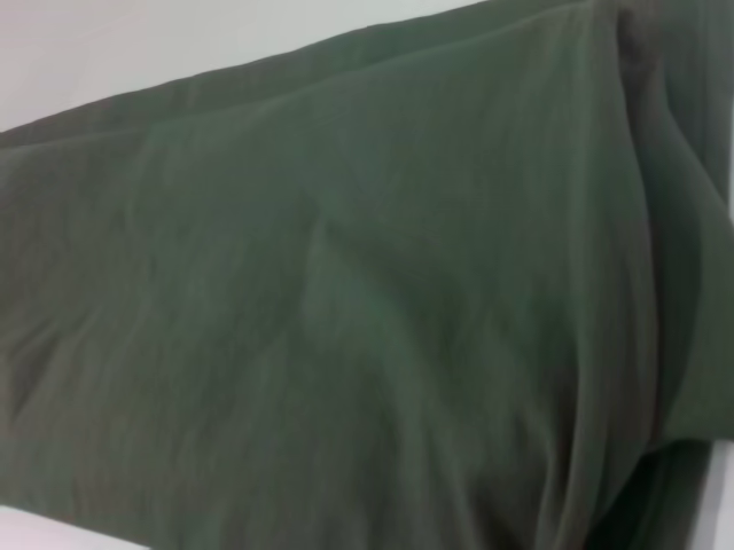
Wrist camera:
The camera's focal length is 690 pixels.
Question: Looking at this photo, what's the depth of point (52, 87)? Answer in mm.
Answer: 486 mm

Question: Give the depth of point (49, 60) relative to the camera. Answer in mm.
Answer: 514 mm

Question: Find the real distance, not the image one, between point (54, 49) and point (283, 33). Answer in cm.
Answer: 24.6 cm

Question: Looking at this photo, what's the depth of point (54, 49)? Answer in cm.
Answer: 52.0 cm

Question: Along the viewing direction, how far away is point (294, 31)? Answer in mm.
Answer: 364 mm

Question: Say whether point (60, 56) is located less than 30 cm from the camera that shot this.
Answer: no

